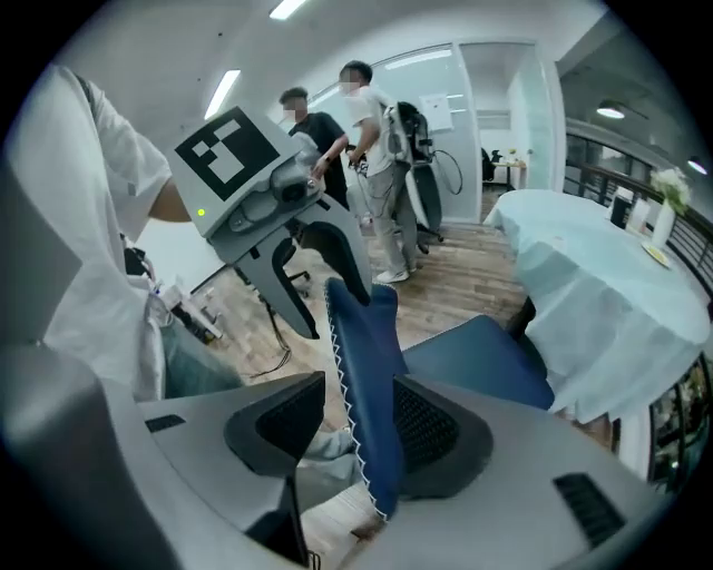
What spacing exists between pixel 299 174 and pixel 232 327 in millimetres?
2088

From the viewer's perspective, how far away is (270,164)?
95mm

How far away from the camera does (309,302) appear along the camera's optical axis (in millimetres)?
1595

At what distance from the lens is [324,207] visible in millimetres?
142

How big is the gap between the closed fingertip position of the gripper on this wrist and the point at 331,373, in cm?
100.0

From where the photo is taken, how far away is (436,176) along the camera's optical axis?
182.6cm

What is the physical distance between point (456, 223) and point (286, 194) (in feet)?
8.541

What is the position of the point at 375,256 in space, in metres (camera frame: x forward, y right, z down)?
(1.906, 0.216, -0.401)

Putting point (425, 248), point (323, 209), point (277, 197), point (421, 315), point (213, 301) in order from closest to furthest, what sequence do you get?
1. point (277, 197)
2. point (323, 209)
3. point (421, 315)
4. point (425, 248)
5. point (213, 301)

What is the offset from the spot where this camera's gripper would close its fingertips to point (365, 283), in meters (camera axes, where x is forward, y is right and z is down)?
(0.050, 0.015, -0.060)

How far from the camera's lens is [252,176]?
0.094m

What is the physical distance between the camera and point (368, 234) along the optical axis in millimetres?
2465

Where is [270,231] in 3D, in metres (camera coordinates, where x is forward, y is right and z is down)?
(0.122, -0.070, -0.049)

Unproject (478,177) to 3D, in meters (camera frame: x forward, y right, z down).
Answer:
(1.563, 1.491, -1.403)

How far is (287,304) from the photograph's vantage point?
0.430ft

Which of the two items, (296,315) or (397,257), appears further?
(397,257)

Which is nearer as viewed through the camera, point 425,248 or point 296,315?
point 296,315

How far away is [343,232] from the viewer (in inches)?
5.71

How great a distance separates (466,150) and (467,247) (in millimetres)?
1212

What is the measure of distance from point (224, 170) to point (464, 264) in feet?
5.653

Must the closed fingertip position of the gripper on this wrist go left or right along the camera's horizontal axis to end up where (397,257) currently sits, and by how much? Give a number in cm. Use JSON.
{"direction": "right", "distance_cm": 34.0}

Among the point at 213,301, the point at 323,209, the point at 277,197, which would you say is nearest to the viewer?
the point at 277,197

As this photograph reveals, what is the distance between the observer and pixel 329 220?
5.52 inches

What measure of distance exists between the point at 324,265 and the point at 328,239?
198.0 cm

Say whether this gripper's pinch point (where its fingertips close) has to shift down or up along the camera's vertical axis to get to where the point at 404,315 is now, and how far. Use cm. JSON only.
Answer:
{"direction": "down", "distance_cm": 12.1}

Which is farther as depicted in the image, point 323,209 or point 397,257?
point 397,257

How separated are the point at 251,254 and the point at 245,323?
189.7 centimetres
